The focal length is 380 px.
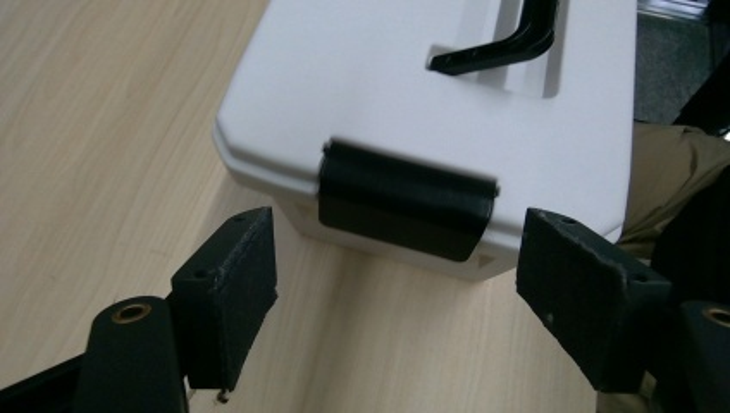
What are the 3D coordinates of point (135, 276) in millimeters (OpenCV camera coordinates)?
(-172, 52, 277)

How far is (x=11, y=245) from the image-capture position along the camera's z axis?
0.937 feet

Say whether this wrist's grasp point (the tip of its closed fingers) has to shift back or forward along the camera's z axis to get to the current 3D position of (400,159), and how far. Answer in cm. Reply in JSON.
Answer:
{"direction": "forward", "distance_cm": 3.8}

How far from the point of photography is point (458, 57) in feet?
0.525

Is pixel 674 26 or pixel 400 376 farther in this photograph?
pixel 674 26

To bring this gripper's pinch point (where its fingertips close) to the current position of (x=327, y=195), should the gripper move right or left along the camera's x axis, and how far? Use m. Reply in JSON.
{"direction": "left", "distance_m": 0.025}

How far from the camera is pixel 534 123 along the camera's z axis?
0.515ft

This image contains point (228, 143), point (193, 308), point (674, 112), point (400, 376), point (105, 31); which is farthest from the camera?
point (674, 112)

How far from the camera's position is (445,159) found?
15.1 centimetres

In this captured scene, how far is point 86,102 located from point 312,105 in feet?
0.951

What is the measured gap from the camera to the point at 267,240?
0.092 meters

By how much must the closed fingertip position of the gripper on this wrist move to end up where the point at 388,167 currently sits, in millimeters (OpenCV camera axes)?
(0, -23, 35)

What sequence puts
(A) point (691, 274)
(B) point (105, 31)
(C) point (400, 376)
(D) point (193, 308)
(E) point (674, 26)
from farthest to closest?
(E) point (674, 26) > (B) point (105, 31) > (A) point (691, 274) > (C) point (400, 376) > (D) point (193, 308)

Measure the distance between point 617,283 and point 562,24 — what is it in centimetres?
15.6

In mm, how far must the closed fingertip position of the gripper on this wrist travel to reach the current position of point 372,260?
171

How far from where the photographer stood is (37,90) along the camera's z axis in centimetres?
33.6

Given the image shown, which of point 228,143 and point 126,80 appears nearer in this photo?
point 228,143

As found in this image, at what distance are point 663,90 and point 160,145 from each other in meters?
1.355

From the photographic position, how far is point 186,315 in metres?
0.068

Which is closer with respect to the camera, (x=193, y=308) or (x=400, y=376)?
(x=193, y=308)

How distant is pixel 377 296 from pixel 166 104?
25.1 centimetres

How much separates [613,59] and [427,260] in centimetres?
15.2

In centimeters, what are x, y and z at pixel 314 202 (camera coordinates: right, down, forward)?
(-2.2, -0.2, 16.2)

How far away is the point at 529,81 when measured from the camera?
0.542 feet

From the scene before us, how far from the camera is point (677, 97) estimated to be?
3.598ft

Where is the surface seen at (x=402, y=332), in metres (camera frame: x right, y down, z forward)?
(0.026, 0.089, 0.265)

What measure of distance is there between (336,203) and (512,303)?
184 mm
